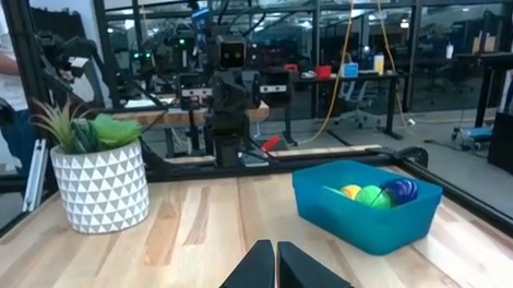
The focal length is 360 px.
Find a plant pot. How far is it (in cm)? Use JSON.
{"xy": [102, 180], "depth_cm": 50.8}
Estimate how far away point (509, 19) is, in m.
3.52
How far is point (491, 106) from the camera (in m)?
4.27
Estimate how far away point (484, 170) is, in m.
3.28
